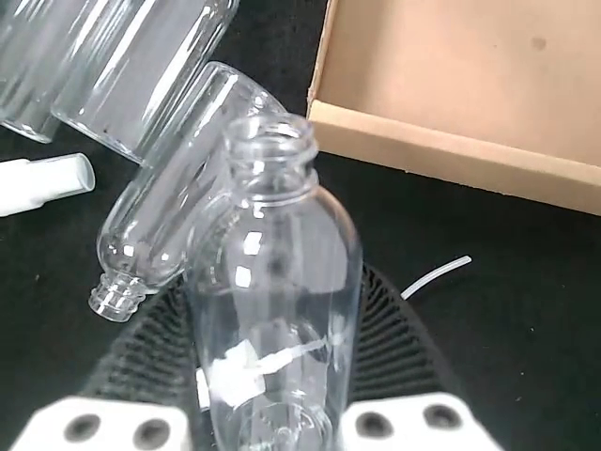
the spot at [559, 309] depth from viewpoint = 20.5 centimeters
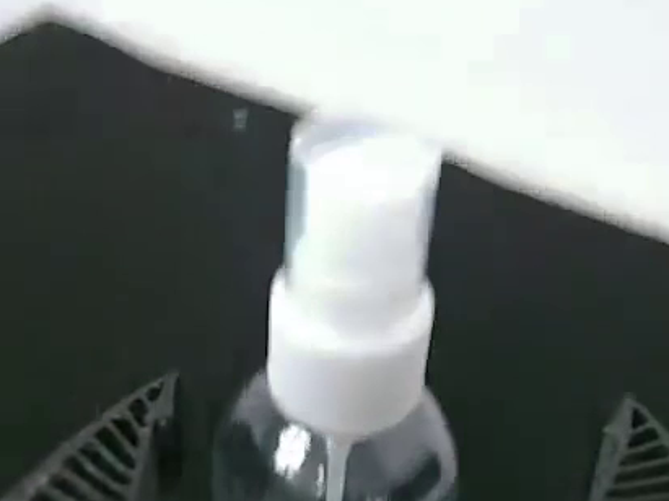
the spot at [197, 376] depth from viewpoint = 24.5 centimeters
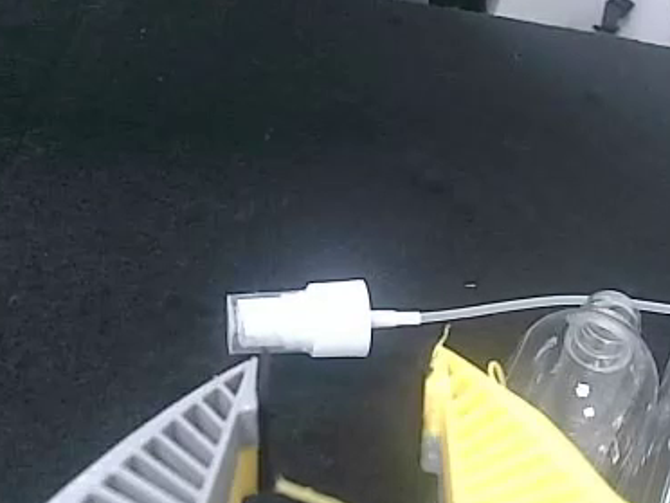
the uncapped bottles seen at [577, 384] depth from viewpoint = 22.1 centimeters
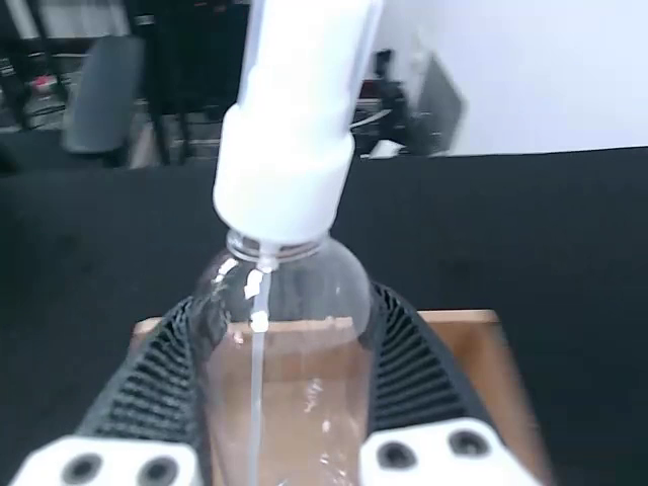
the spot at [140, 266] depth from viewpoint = 30.6 centimeters
